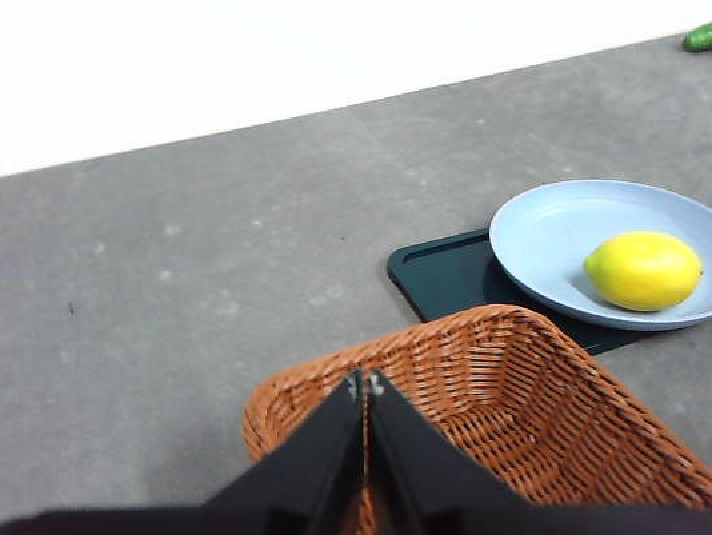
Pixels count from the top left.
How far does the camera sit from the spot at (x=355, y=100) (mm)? About 807 millimetres.
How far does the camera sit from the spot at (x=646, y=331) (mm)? About 435 millimetres.
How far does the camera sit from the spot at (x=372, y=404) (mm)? About 111 millimetres.
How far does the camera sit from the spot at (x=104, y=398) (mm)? About 419 millimetres.
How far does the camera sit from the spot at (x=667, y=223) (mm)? About 547 millimetres.
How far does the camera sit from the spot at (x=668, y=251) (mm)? About 436 millimetres.
